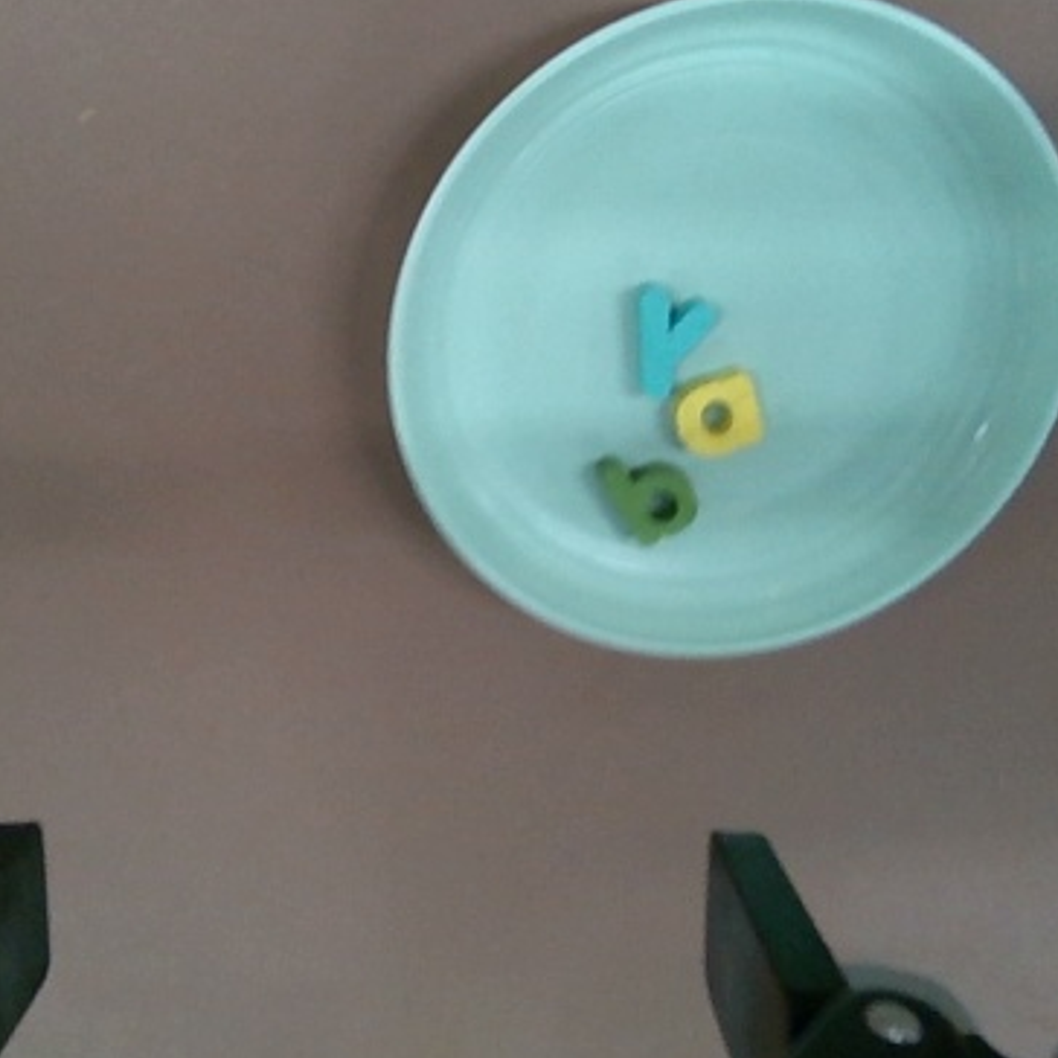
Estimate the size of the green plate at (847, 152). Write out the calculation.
True size ≈ 19.7 cm
Opposite edges: (468, 562), (1004, 80)
Size in the image = sqrt((1004 - 468)^2 + (562 - 80)^2) = 721 px
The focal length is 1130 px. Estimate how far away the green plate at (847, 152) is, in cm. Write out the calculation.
Depth = focal length * true size / size in the image = 1130 * 19.7 / 721 = 30.9 cm
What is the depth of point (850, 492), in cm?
35.9
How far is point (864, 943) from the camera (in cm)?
44.8
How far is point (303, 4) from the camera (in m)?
0.30
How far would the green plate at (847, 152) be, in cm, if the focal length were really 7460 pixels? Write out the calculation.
Depth = focal length * true size / size in the image = 7460 * 19.7 / 721 = 203.8 cm
